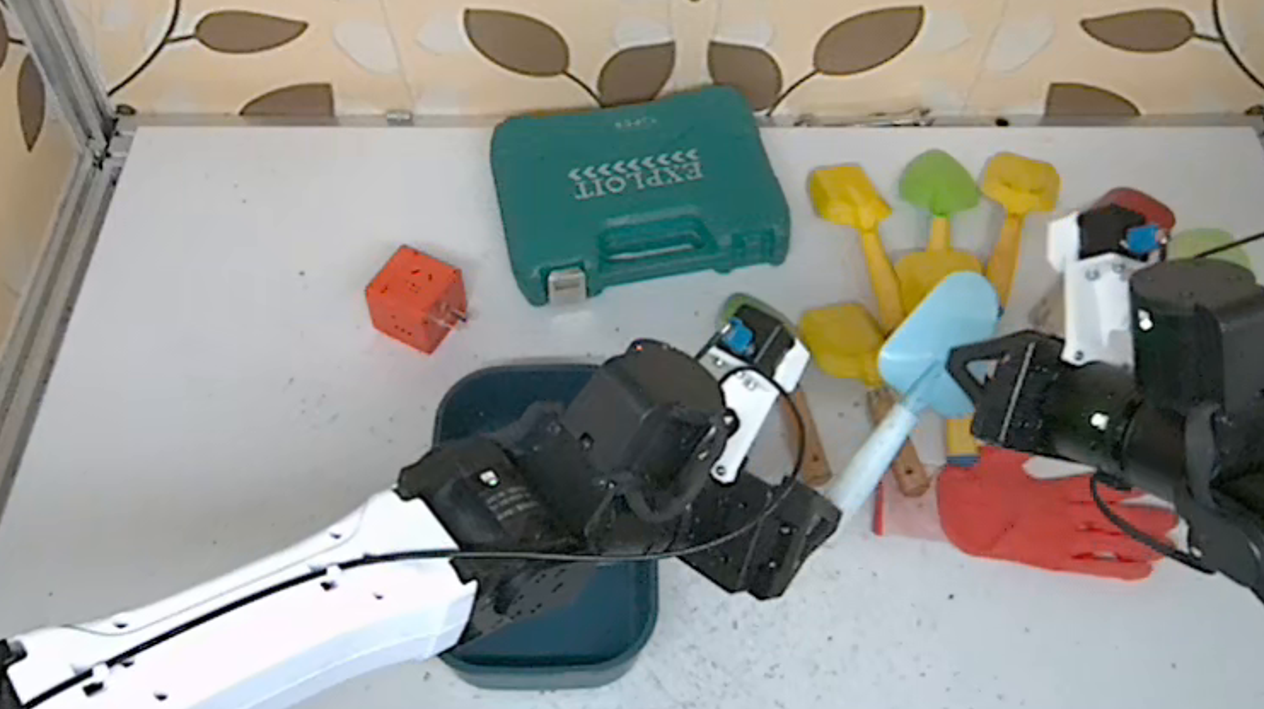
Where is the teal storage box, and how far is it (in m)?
(601, 633), 0.837 m
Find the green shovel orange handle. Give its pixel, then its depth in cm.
(933, 183), 117.2 cm
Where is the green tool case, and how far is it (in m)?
(655, 184), 1.114 m
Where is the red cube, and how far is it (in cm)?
(415, 297), 103.5 cm
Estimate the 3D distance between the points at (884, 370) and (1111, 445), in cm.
17.3
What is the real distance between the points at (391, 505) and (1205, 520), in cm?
36.9
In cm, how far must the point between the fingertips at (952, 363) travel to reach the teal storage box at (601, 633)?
29.2
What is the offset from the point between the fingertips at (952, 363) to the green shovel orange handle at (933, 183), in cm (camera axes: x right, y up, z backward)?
8.3, 13.4, -37.6
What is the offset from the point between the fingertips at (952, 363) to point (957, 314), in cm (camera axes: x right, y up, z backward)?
0.1, 3.2, 0.8
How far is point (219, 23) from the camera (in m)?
1.169
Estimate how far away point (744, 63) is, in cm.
122.5
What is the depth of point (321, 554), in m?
0.521
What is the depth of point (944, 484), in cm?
97.2
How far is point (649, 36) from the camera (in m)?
1.198
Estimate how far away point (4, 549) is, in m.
0.953
